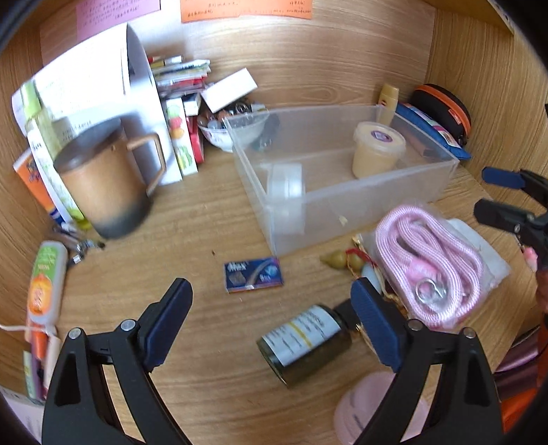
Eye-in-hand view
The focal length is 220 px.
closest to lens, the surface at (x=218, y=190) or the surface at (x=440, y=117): the surface at (x=218, y=190)
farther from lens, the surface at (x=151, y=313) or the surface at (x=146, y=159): the surface at (x=146, y=159)
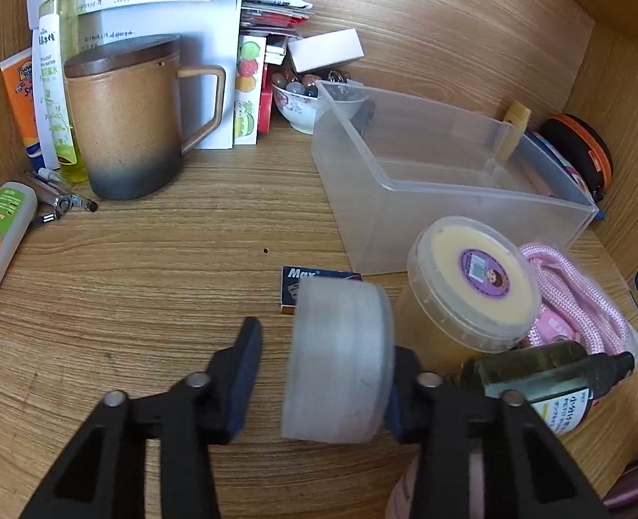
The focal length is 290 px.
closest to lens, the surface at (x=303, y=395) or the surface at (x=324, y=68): the surface at (x=303, y=395)
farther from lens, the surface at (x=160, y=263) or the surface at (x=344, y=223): the surface at (x=344, y=223)
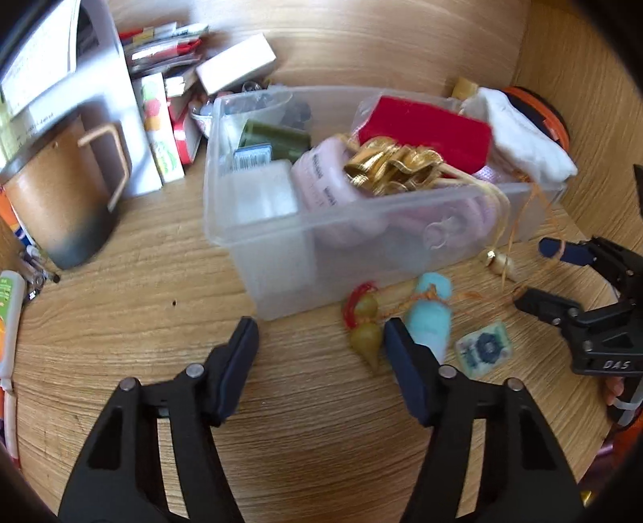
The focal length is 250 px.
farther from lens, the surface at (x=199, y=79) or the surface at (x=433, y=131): the surface at (x=199, y=79)
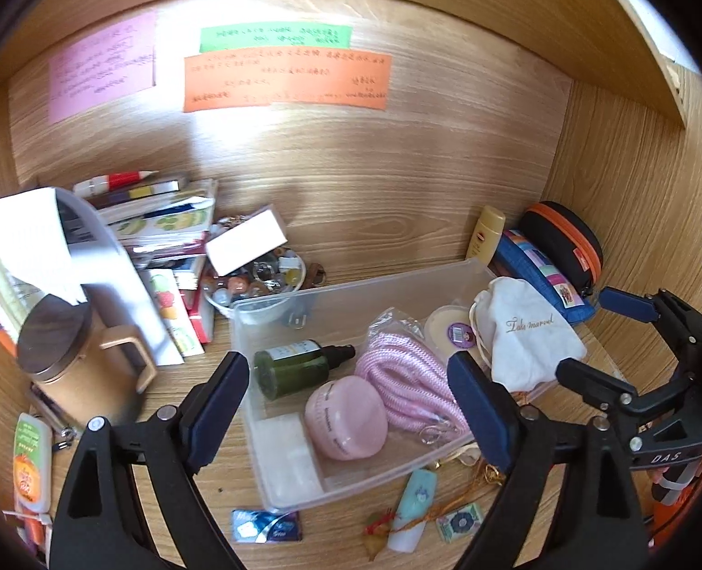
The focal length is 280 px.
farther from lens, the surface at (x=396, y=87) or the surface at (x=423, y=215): the surface at (x=423, y=215)
